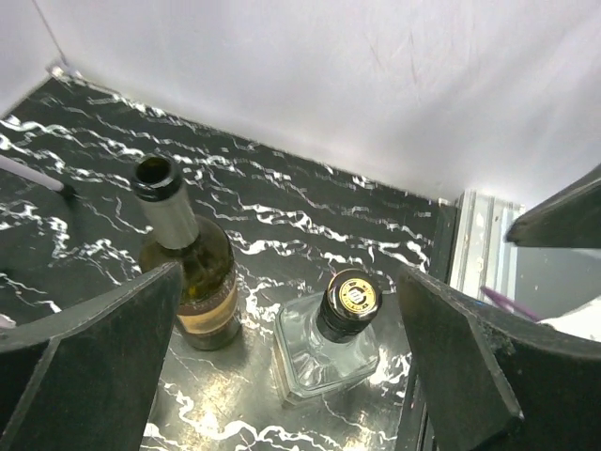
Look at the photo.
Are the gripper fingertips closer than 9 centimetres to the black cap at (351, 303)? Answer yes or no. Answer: yes
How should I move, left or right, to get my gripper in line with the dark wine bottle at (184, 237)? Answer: left
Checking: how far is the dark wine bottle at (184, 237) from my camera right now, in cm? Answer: 24.4 centimetres
